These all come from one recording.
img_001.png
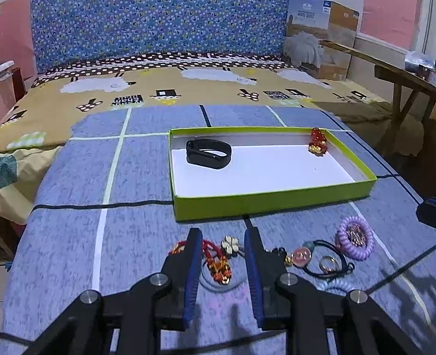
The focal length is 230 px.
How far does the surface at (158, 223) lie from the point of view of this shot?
23.6cm.
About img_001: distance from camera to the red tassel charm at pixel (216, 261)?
20.3cm.
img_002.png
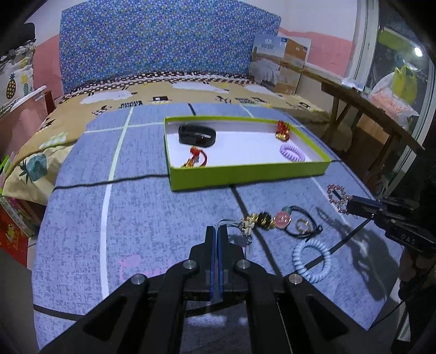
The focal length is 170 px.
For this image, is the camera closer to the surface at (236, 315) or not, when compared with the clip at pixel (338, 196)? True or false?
True.
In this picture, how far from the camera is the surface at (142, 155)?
23.6cm.
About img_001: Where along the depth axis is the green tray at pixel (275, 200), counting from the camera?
24.9cm.
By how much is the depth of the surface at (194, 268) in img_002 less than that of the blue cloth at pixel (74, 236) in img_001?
13.0cm.
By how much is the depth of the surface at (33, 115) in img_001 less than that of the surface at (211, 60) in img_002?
58.3cm.
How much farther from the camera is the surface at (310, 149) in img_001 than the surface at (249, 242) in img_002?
22.0cm.
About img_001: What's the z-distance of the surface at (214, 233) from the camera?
23.3cm.
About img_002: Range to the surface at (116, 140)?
26.0cm.
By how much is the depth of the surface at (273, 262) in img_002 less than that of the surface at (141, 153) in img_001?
19.2cm.
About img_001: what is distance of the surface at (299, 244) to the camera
22.8cm.
